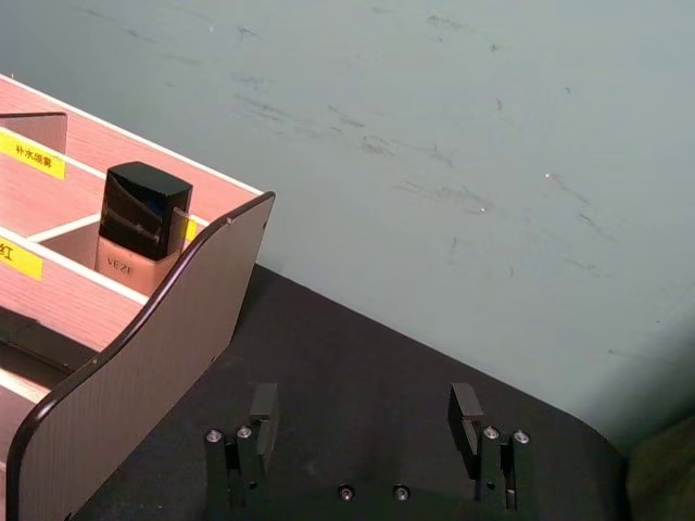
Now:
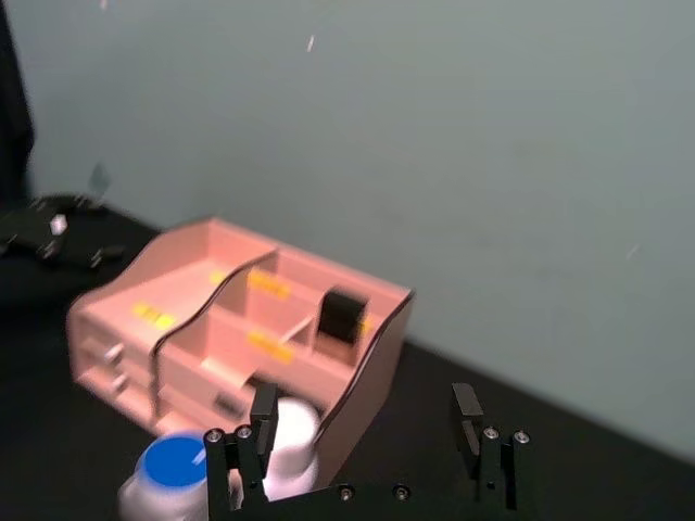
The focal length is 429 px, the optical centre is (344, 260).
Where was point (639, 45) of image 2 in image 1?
out of view
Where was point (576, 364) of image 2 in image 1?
[463, 303]
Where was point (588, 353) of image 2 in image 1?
[477, 291]
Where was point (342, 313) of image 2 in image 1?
[141, 196]
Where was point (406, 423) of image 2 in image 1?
[252, 374]
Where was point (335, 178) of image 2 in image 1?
[180, 38]
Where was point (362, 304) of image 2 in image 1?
[180, 185]
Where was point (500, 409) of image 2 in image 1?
[374, 355]
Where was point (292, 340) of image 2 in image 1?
[57, 240]
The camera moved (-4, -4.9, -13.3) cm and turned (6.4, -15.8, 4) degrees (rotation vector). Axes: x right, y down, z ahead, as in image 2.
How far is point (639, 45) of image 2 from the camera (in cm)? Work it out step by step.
In image 1: out of view, so can't triangulate
Depth by eye ~ 41.4 cm
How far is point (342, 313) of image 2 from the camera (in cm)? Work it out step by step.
In image 1: (141, 196)
Lens distortion: small
Without the rotation = (141, 196) rotated by (-6.4, 15.8, -4) degrees = (271, 257)
Disparity in x = 271 - 342 = -71 px
Pixels from centre = 271 - 344 = -73 px
Depth = (focal length * move right - pixels from centre * move ahead) / disparity = (429 * (-4) - (-73) * (-13.3)) / (-71) = (-1716 - 970.9) / (-71) = -2686.9 / (-71) = 37.8 cm
